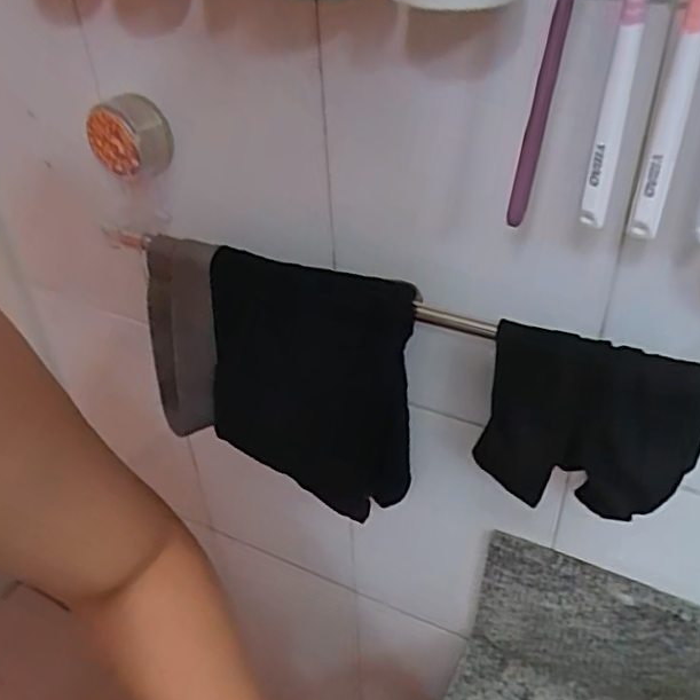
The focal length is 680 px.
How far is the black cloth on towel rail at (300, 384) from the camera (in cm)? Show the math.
Edges: (333, 270), (335, 512)
Actual size ≈ 18.8 cm
Size in pixels = √((335 − 333)² + (512 − 270)²) = 242 px
Depth = focal length × actual size / size in pixels = 680 × 18.8 / 242 = 52.8 cm
